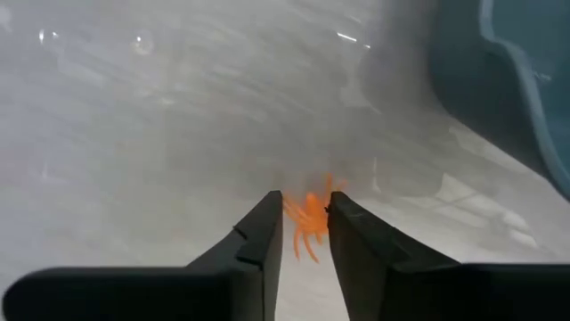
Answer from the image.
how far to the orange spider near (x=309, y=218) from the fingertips 0.014 meters.
